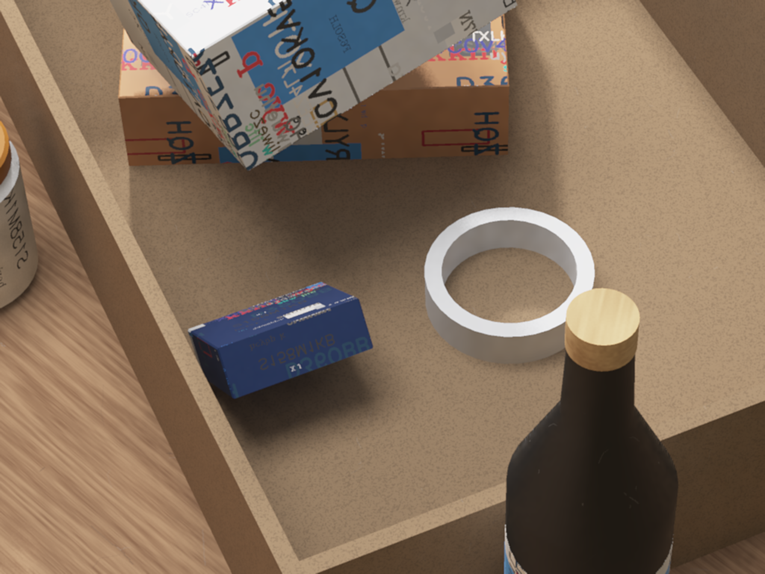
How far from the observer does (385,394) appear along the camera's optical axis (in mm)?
1364

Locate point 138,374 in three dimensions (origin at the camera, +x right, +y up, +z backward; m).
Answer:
(-0.135, -0.048, -1.369)

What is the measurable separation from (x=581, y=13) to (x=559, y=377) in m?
0.289

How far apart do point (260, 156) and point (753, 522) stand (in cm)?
32.1

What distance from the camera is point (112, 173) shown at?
4.840 ft

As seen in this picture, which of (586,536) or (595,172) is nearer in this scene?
(586,536)

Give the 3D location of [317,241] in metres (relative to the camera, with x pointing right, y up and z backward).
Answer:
(-0.038, 0.027, -1.437)

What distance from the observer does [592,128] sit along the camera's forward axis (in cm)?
148.9

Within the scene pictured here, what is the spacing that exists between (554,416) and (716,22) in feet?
1.524

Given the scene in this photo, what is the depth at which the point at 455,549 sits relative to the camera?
1186mm

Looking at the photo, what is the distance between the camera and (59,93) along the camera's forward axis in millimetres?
1355

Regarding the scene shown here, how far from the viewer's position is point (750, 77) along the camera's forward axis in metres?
1.440

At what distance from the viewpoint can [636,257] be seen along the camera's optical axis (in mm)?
1422

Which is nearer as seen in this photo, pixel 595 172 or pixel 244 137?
pixel 244 137

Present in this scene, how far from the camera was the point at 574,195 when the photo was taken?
1.454 m

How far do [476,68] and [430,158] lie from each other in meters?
0.067

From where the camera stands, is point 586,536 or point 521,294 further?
point 521,294

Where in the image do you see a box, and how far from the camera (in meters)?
(280, 338), 1.310 meters
